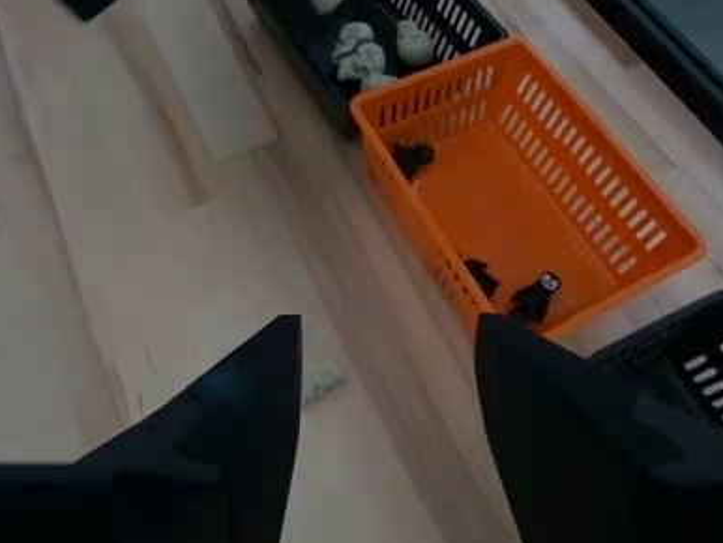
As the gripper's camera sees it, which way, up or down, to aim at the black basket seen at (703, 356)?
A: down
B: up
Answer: A
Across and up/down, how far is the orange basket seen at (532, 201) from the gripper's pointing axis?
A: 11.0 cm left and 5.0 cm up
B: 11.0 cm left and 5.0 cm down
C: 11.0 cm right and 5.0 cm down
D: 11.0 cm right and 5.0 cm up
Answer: C
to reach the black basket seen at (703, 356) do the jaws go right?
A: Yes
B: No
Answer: A
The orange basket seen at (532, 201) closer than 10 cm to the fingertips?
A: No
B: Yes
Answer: A
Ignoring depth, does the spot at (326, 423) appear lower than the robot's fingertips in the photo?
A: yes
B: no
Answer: A
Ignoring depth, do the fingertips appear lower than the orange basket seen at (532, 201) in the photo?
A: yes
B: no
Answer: A
